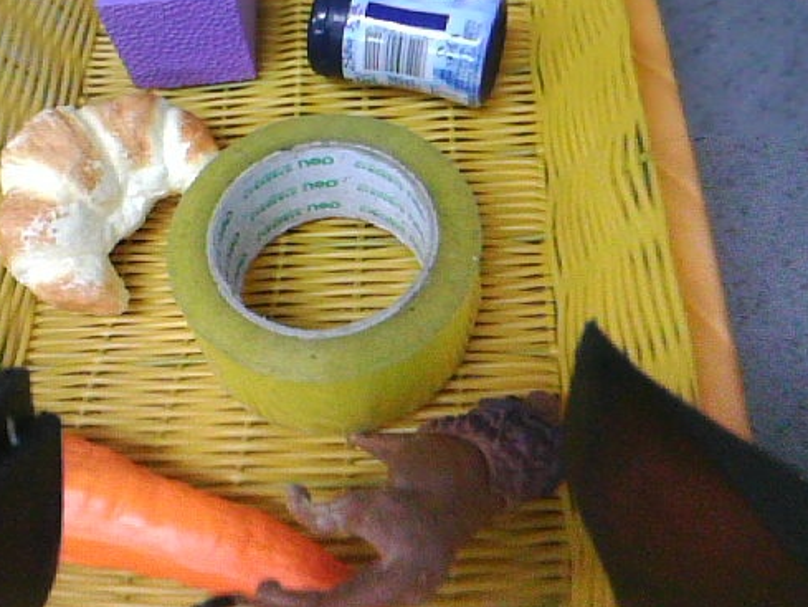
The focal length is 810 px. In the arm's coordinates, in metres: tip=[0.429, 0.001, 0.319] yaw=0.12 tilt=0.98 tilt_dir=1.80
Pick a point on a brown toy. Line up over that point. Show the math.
Brown toy: pixel (443, 498)
Spot straight below the gripper: (393, 594)
Error right in the image ≈ 0.016 m
Error up in the image ≈ 0.025 m
Image right, in the arm's axes = (cos(yaw), sin(yaw)) = (cos(0.12), sin(0.12)) = (0.993, 0.120)
Image up, in the arm's axes = (-sin(yaw), cos(yaw)) = (-0.120, 0.993)
Move = error right × image right + error up × image up = 0.016 × (0.993, 0.120) + 0.025 × (-0.120, 0.993) = (0.013, 0.027) m
Goal = tip + move = (0.429, 0.001) + (0.013, 0.027) = (0.442, 0.028) m
Distance to move = √(0.013² + 0.027²) = 0.030 m
Lined up before moving (within 0.02 m)? 0.030 ≥ 0.02, so no
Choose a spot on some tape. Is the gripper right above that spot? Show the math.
Tape: pixel (327, 263)
Spot straight below the gripper: (393, 594)
Error right in the image ≈ -0.019 m
Error up in the image ≈ 0.131 m
Image right, in the arm's axes = (cos(yaw), sin(yaw)) = (cos(0.12), sin(0.12)) = (0.993, 0.120)
Image up, in the arm's axes = (-sin(yaw), cos(yaw)) = (-0.120, 0.993)
Move = error right × image right + error up × image up = -0.019 × (0.993, 0.120) + 0.131 × (-0.120, 0.993) = (-0.035, 0.128) m
Goal = tip + move = (0.429, 0.001) + (-0.035, 0.128) = (0.394, 0.129) m
Distance to move = √((-0.035)² + 0.128²) = 0.133 m
Lined up (within 0.02 m)? 0.133 ≥ 0.02, so no
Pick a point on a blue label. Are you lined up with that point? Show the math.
Blue label: pixel (410, 37)
Spot straight below the gripper: (393, 594)
Error right in the image ≈ 0.025 m
Error up in the image ≈ 0.202 m
Image right, in the arm's axes = (cos(yaw), sin(yaw)) = (cos(0.12), sin(0.12)) = (0.993, 0.120)
Image up, in the arm's axes = (-sin(yaw), cos(yaw)) = (-0.120, 0.993)
Move = error right × image right + error up × image up = 0.025 × (0.993, 0.120) + 0.202 × (-0.120, 0.993) = (0.001, 0.204) m
Goal = tip + move = (0.429, 0.001) + (0.001, 0.204) = (0.430, 0.205) m
Distance to move = √(0.001² + 0.204²) = 0.204 m
Lined up (within 0.02 m)? 0.204 ≥ 0.02, so no
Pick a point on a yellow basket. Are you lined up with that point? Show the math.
Yellow basket: pixel (625, 68)
Spot straight below the gripper: (393, 594)
Error right in the image ≈ 0.098 m
Error up in the image ≈ 0.163 m
Image right, in the arm's axes = (cos(yaw), sin(yaw)) = (cos(0.12), sin(0.12)) = (0.993, 0.120)
Image up, in the arm's axes = (-sin(yaw), cos(yaw)) = (-0.120, 0.993)
Move = error right × image right + error up × image up = 0.098 × (0.993, 0.120) + 0.163 × (-0.120, 0.993) = (0.078, 0.174) m
Goal = tip + move = (0.429, 0.001) + (0.078, 0.174) = (0.507, 0.175) m
Distance to move = √(0.078² + 0.174²) = 0.191 m
Lined up (within 0.02 m)? 0.191 ≥ 0.02, so no
